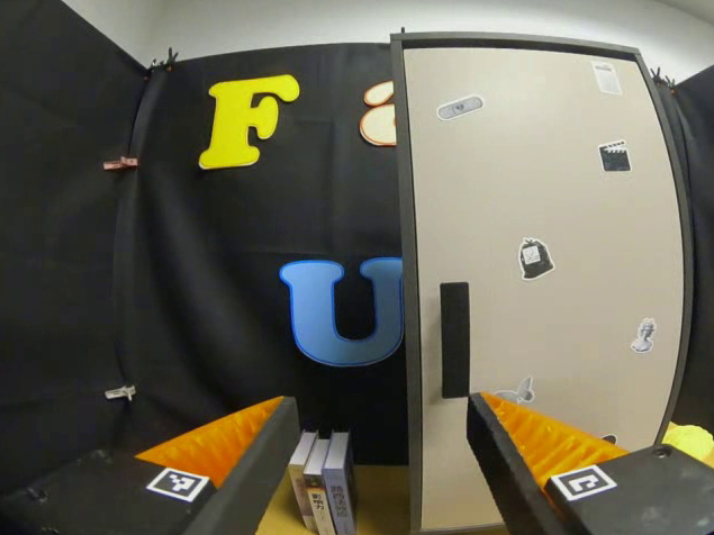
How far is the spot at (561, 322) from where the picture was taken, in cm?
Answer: about 37.4 centimeters
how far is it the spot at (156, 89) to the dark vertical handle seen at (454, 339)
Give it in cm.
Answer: about 117.4 centimeters
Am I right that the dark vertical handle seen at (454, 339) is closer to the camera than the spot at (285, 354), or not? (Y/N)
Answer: Y
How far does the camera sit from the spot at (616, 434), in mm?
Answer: about 357 millimeters
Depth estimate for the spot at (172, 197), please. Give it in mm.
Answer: about 889 millimeters
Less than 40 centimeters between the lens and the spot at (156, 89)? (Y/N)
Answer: N
